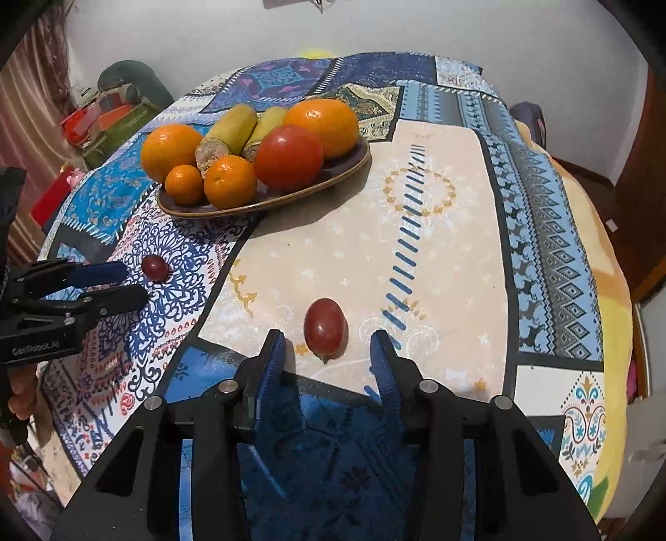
<question>Is the spot at pixel column 358, row 311 farther from the camera than the spot at pixel column 296, row 443, or is it the other way around?
A: the spot at pixel column 358, row 311 B: the spot at pixel column 296, row 443</question>
<answer>A</answer>
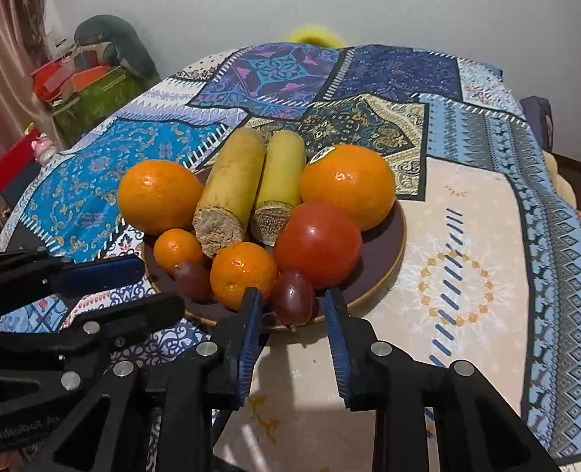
<question>Is the spot at pixel column 368, row 276 farther from the camera than the spot at pixel column 514, row 120, or is it the other way around?
A: the spot at pixel column 514, row 120 B: the spot at pixel column 368, row 276</question>
<answer>A</answer>
